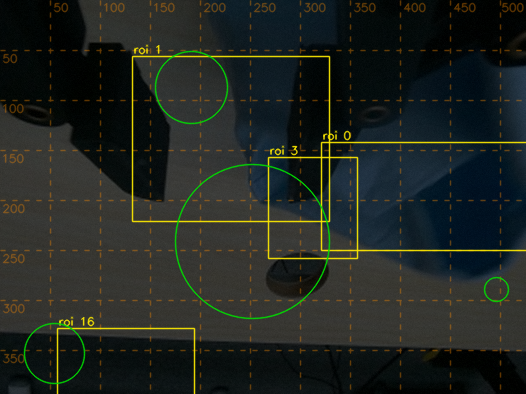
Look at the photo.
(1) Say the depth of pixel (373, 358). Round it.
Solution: 59 inches.
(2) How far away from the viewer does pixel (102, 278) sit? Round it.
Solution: 10 inches.
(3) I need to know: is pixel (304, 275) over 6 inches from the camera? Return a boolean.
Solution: True
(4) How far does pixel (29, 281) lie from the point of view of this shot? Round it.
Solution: 10 inches.
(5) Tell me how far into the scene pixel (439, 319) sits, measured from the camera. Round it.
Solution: 13 inches.
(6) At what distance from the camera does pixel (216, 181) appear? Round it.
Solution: 9 inches.
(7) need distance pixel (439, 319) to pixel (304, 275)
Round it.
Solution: 6 inches.
